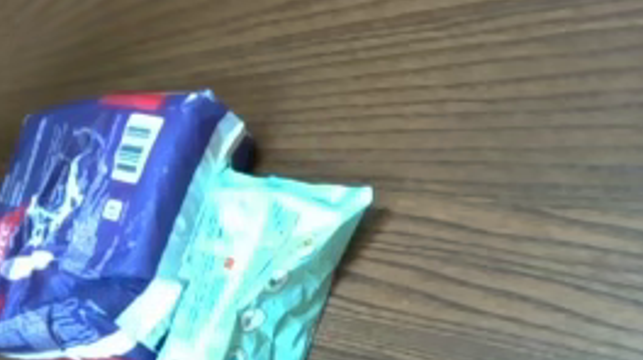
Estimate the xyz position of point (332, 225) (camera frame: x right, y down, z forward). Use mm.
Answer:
(5, 19, 327)

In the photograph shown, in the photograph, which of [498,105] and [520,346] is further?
[498,105]

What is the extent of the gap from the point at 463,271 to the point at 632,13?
126 millimetres

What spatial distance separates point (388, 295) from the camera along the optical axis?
331mm

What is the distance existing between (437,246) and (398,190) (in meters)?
0.03

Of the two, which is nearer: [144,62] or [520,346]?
[520,346]

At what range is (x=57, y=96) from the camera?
19.77 inches

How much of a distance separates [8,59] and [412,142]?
0.33 meters

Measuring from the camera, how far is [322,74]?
1.304 feet

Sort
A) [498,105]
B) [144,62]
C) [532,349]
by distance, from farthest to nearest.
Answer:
[144,62]
[498,105]
[532,349]

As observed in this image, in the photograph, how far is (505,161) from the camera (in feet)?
1.08

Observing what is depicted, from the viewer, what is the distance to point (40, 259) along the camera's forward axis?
35.8 cm

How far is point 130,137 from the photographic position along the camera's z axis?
0.36 metres

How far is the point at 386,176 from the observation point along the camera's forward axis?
35.5 centimetres

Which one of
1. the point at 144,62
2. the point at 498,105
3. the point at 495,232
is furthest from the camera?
the point at 144,62

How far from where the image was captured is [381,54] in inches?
15.10

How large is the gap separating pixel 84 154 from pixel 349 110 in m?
0.13

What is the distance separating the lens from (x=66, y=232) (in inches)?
14.04

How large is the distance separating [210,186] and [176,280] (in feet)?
0.15

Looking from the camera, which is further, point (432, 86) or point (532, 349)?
point (432, 86)

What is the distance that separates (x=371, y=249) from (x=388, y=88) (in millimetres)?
79

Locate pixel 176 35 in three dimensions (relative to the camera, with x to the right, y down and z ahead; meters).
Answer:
(-0.084, -0.084, 0.466)

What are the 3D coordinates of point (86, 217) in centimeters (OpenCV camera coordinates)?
(-10.6, 1.7, 35.6)
